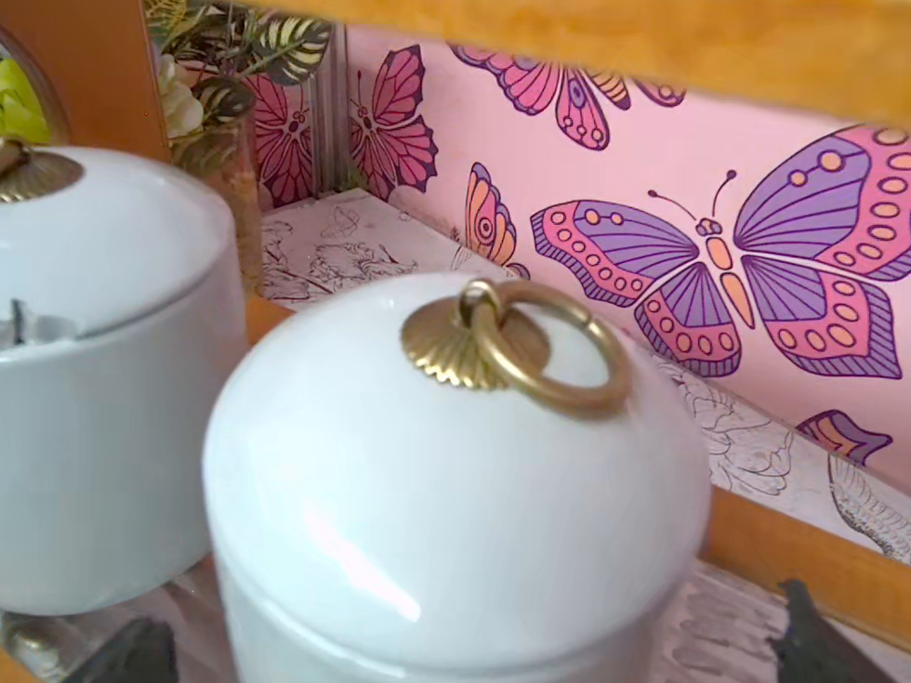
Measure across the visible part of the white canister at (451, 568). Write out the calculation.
Actual span ≈ 6.0 cm
Opposite edges: (218, 568), (688, 568)
Apparent span = 688 - 218 = 470 px
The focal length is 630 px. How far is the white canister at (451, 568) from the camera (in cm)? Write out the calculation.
Depth = focal length × actual span / apparent span = 630 × 6.0 / 470 = 8.0 cm
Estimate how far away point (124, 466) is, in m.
0.125
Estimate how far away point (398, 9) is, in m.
0.054
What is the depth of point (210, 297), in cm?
12.8
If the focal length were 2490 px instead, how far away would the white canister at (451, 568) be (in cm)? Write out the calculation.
Depth = focal length × actual span / apparent span = 2490 × 6.0 / 470 = 31.8 cm
